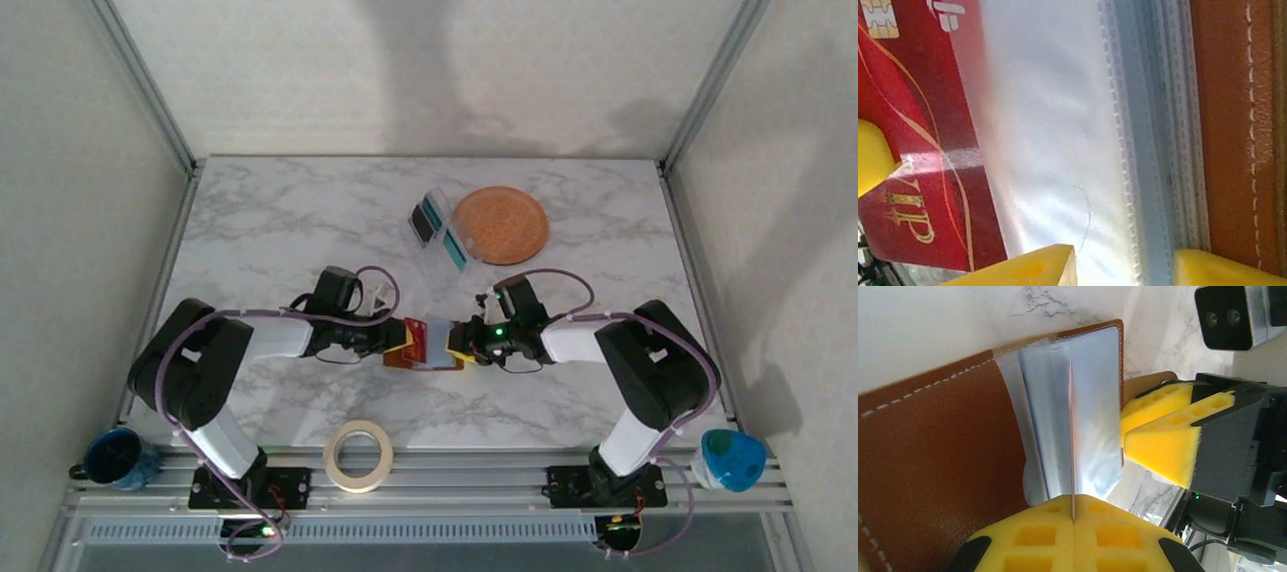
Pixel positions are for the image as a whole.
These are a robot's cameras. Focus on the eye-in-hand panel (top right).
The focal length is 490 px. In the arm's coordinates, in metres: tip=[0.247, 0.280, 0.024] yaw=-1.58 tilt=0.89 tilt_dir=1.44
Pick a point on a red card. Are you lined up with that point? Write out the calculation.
Red card: at (888, 91)
Where the gripper would land, going straight down: (1126, 271)
Gap right in the picture ≈ -0.068 m
Gap up in the picture ≈ 0.021 m
Picture right, in the arm's axes = (cos(yaw), sin(yaw)) = (cos(-1.58), sin(-1.58)) = (-0.009, -1.000)
Picture up, in the arm's axes = (-sin(yaw), cos(yaw)) = (1.000, -0.009)
Move = gap right · picture right + gap up · picture up = -0.068 · (-0.009, -1.000) + 0.021 · (1.000, -0.009) = (0.022, 0.068) m
Goal = tip + move = (0.247, 0.280) + (0.022, 0.068) = (0.269, 0.348) m
Distance to move = √(0.022² + 0.068²) = 0.071 m
Lined up (within 0.02 m)? 0.071 ≥ 0.02, so no
